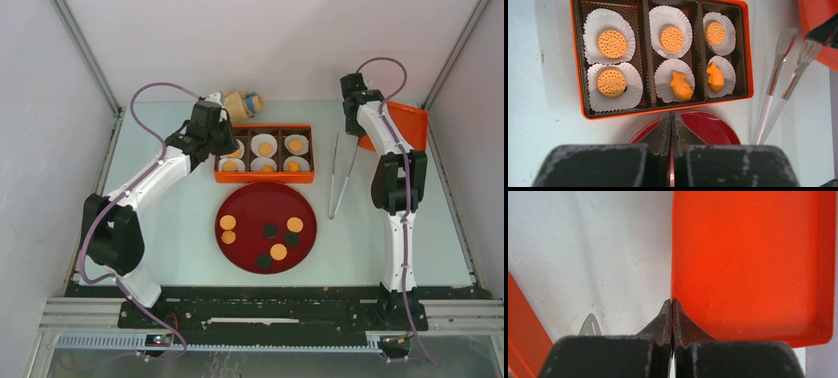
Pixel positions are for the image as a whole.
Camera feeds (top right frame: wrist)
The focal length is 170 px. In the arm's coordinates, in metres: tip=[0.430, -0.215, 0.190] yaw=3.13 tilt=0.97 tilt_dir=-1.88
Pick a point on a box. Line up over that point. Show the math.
Box: pixel (746, 58)
Going straight down, the gripper lands at: (640, 106)
Offset right in the image ≈ 0.220 m
Offset up in the image ≈ 0.097 m
Image right, in the arm's axes = (cos(yaw), sin(yaw)) = (cos(3.13), sin(3.13)) = (-1.000, 0.012)
Image up, in the arm's axes = (-sin(yaw), cos(yaw)) = (-0.012, -1.000)
Move = offset right × image right + offset up × image up = 0.220 × (-1.000, 0.012) + 0.097 × (-0.012, -1.000) = (-0.221, -0.094) m
Target = tip + move = (0.430, -0.215) + (-0.221, -0.094) = (0.209, -0.309) m
Length of the move = √((-0.221)² + (-0.094)²) = 0.240 m
Lined up before moving (within 0.02 m)? 0.240 ≥ 0.02, so no
